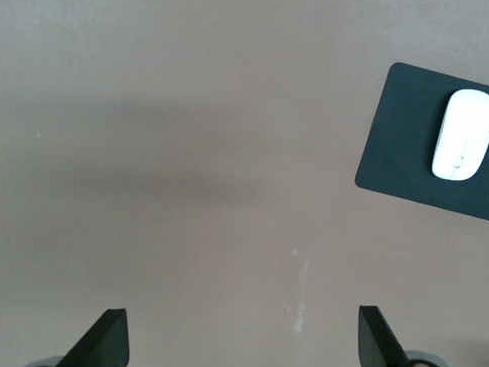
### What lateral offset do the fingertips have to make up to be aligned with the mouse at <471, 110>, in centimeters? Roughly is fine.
24 cm right.

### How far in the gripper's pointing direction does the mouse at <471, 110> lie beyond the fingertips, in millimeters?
~297 mm.

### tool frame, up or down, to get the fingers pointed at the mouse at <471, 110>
Up.

